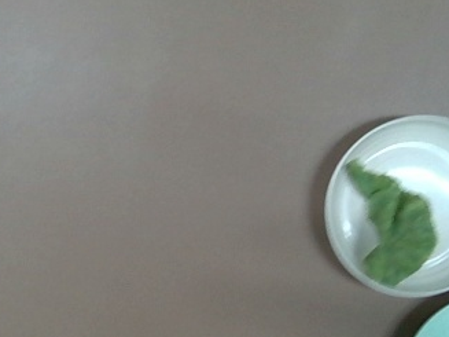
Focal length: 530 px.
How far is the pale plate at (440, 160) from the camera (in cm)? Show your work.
True size ≈ 19.9 cm
Opposite edges: (418, 116), (418, 296)
Size in pixels = 296 − 116 = 180 px
Depth = focal length × true size / size in pixels = 530 × 19.9 / 180 = 58.6 cm
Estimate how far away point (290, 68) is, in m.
0.59
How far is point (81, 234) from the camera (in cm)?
61.7
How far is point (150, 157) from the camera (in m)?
0.61
